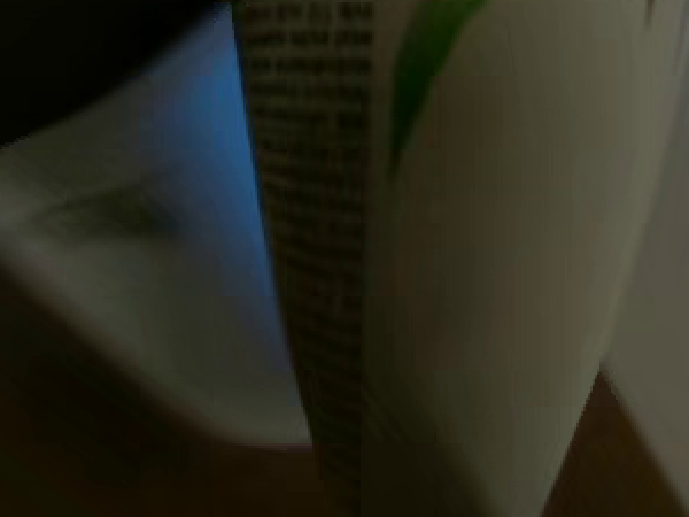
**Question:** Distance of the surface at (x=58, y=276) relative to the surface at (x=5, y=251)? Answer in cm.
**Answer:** 1.2 cm

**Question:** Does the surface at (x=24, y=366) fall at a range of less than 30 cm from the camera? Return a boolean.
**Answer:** True

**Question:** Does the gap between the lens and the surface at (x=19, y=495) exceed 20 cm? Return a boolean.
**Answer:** False

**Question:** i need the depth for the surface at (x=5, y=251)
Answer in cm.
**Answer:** 15.8 cm

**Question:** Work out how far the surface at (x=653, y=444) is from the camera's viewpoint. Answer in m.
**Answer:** 0.399 m

